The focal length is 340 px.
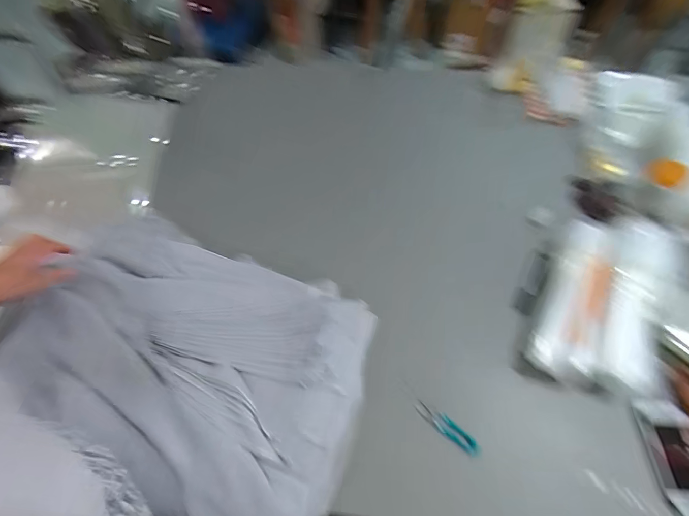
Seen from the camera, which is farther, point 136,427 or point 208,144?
point 208,144

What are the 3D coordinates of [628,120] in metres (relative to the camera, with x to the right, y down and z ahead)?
(0.689, -0.334, 0.830)

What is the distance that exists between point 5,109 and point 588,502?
5.610 feet

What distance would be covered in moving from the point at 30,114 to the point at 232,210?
2.277 ft

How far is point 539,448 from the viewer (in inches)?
20.72

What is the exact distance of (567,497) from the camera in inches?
19.03

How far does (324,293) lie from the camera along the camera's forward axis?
55.7cm

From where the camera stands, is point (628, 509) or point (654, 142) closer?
point (628, 509)

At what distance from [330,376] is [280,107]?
1.01 meters

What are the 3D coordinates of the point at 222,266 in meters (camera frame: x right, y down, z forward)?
(-0.216, 0.016, 0.606)

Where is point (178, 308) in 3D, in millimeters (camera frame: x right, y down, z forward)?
(-262, 80, 541)

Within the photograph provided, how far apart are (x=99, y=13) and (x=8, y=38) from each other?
0.27 m

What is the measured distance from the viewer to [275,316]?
535 millimetres

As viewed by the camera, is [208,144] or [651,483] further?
[208,144]

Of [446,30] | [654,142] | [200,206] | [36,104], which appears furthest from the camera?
[446,30]

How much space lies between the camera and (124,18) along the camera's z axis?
3.689ft

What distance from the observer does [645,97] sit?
91.3 centimetres

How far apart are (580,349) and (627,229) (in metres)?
0.27

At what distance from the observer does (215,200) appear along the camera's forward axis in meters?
1.46

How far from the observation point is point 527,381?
1.910ft

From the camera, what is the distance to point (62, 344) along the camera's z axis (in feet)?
1.75

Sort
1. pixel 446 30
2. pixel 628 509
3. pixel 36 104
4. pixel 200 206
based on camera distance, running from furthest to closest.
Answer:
pixel 446 30, pixel 200 206, pixel 36 104, pixel 628 509

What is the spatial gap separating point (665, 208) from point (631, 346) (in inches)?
14.96
